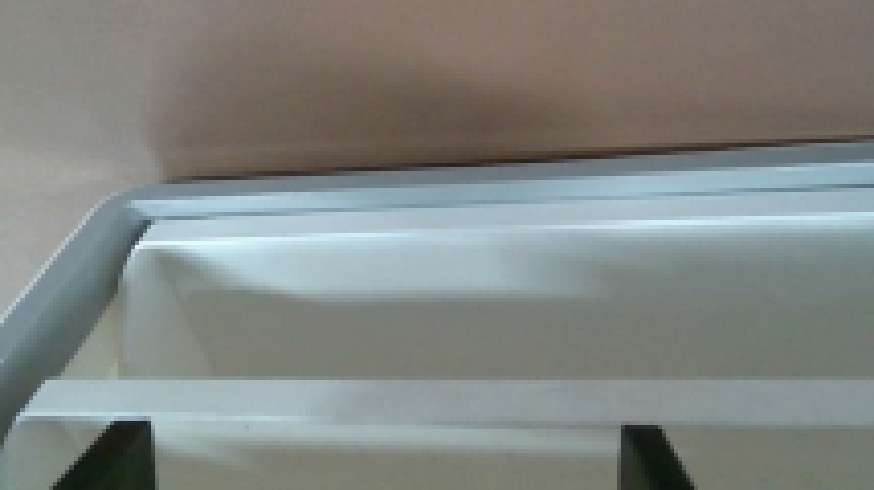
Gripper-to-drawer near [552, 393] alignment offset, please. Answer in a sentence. It needs 1.4 inches to the right and 0.4 inches up.
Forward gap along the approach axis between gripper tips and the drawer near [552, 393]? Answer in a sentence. I'd say 0.5 inches.
